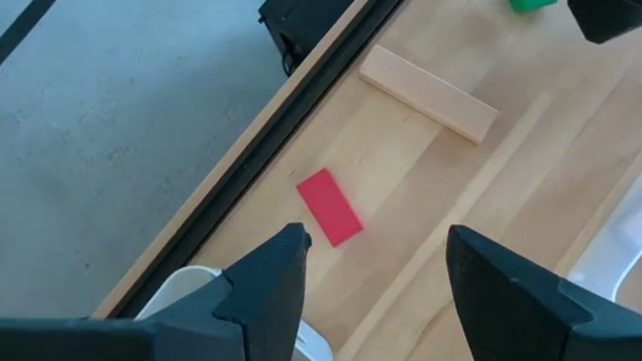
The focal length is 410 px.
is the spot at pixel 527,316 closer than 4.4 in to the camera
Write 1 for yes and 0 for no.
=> 1
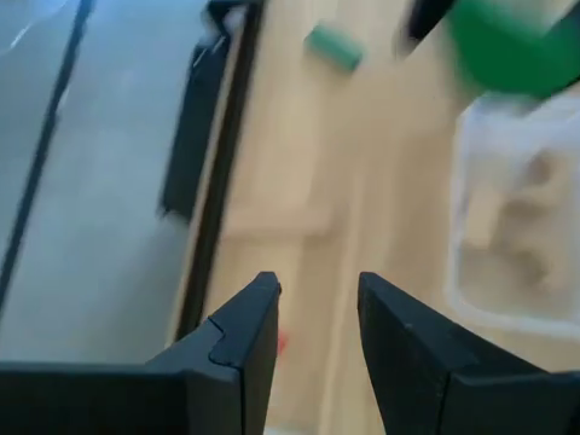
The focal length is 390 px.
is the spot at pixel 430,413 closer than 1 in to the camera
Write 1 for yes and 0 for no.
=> 0
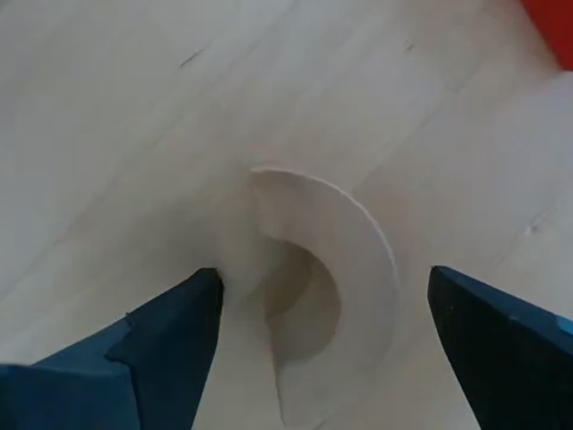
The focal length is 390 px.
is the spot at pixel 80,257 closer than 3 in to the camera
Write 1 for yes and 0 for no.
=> 0
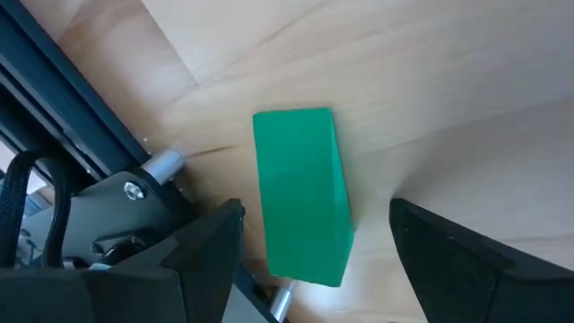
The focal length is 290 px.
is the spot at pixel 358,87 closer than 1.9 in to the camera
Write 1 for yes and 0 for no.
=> 0
